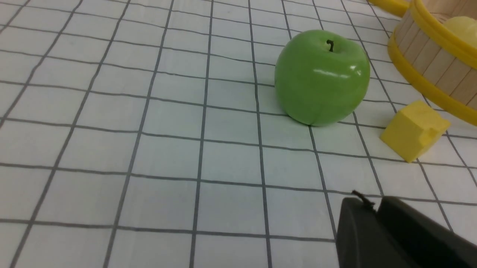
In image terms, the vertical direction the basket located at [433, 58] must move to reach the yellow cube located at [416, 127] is down.
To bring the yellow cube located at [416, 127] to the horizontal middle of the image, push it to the left.
